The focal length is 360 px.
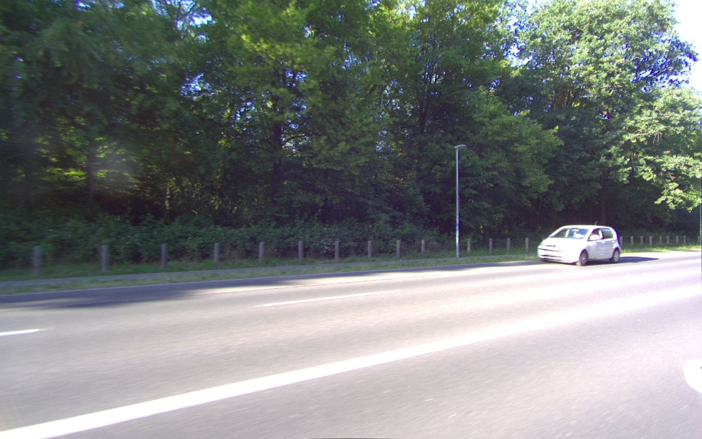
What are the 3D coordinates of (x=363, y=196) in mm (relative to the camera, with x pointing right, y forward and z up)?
(502, 18428, 1251)

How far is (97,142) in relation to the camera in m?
11.7

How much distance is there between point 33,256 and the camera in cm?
1046

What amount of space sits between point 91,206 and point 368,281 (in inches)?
481

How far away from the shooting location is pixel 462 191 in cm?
2071

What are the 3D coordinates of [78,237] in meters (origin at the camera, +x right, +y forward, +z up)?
(-9.29, 12.14, -0.51)

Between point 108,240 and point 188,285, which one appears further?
point 108,240

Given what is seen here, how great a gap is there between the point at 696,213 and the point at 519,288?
45.0 metres

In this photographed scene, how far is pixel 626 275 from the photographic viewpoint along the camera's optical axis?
10.1 metres

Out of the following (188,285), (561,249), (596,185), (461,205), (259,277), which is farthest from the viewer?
(596,185)

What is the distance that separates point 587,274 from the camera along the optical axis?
1029cm

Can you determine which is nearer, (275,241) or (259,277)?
(259,277)

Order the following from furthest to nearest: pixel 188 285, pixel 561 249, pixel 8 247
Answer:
pixel 561 249
pixel 8 247
pixel 188 285

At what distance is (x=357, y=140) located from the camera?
14393mm

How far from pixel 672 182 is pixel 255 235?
2964cm

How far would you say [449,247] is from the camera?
19.1 m

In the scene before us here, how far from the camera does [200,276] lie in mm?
9274

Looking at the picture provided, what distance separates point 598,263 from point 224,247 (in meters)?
13.7

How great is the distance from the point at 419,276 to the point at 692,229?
44359 millimetres

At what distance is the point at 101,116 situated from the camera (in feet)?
39.5

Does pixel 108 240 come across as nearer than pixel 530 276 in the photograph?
No

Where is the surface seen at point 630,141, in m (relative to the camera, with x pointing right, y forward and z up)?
(22.20, 28.85, 6.18)

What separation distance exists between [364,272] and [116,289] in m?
5.90
